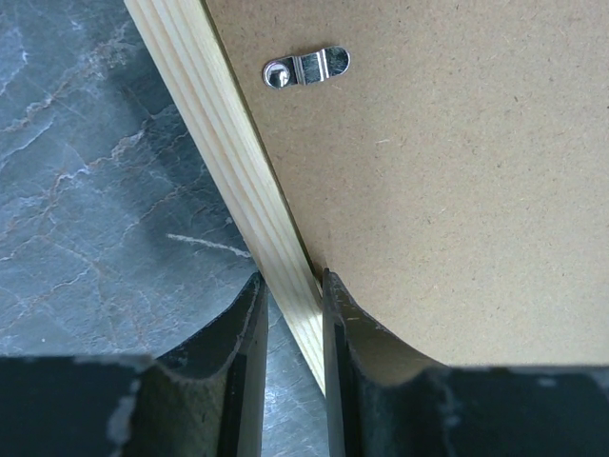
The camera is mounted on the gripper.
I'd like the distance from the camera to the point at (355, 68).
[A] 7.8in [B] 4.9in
[B] 4.9in

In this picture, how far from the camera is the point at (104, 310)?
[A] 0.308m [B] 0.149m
[B] 0.149m

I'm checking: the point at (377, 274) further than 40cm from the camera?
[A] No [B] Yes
[A] No

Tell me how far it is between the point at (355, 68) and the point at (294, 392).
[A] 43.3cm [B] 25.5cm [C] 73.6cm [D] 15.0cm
[D] 15.0cm

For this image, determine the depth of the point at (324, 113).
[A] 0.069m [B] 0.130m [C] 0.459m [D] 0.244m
[B] 0.130m

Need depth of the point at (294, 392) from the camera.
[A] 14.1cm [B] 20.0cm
[B] 20.0cm

